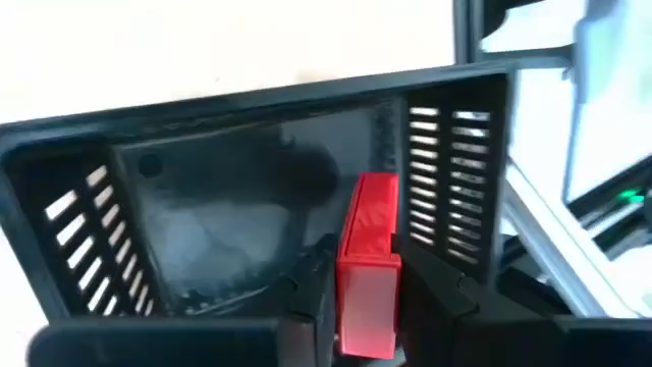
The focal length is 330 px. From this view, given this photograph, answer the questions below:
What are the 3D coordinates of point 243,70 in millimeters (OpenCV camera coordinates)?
(-31, -43, 122)

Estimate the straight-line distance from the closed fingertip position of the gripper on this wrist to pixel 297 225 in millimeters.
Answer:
45

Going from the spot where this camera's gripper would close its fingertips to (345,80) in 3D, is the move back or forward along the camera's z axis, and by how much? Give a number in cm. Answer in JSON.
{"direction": "back", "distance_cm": 2.6}

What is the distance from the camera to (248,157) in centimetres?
12.7

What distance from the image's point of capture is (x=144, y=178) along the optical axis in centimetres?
11.1

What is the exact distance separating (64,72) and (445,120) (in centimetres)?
13.4

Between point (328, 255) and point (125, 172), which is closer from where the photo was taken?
point (328, 255)

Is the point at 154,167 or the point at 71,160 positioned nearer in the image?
the point at 71,160

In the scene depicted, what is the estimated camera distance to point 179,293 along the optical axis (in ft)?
0.432

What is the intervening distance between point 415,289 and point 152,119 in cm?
6.8

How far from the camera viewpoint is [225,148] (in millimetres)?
122

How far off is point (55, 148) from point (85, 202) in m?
0.024

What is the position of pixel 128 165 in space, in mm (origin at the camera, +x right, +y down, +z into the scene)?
(-66, -7, 108)

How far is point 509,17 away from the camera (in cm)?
17.2

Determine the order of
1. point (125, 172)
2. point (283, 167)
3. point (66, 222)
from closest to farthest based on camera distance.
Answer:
point (66, 222) → point (125, 172) → point (283, 167)

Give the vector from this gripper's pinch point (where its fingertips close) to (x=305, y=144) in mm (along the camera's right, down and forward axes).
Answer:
(-20, -37, 27)

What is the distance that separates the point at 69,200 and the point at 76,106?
0.039 meters

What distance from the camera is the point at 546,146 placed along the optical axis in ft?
0.731

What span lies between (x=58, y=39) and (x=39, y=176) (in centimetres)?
5.3

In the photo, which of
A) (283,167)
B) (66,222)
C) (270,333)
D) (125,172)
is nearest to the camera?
(270,333)

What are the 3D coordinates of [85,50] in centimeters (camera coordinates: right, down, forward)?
(-7.5, -4.2, 10.0)

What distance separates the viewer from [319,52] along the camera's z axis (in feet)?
0.434

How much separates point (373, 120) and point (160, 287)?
11.1cm

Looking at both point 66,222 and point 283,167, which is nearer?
point 66,222

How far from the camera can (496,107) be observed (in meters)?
0.117

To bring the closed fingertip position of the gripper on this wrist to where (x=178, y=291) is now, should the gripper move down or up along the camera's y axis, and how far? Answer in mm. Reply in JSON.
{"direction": "down", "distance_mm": 23}

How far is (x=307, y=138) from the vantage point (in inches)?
5.37
